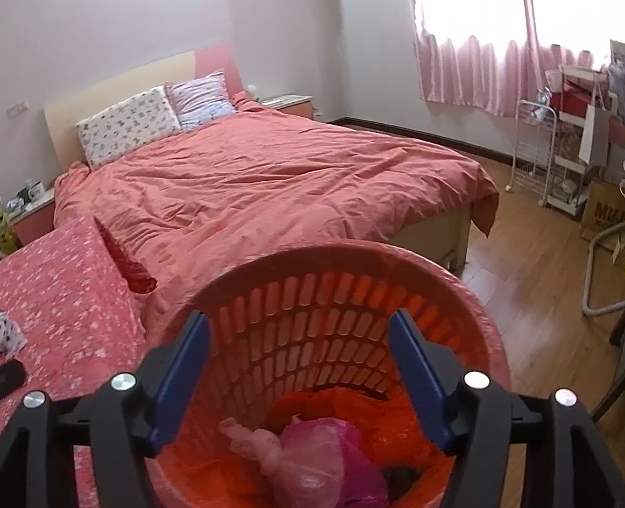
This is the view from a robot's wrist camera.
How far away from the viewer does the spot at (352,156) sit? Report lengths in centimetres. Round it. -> roughly 116 centimetres
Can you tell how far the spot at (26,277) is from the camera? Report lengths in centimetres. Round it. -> roughly 34 centimetres
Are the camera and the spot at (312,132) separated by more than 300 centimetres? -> no
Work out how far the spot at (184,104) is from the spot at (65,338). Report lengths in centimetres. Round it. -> roughly 220 centimetres
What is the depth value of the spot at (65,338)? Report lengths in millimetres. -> roughly 239 millimetres
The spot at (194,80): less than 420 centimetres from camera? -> yes
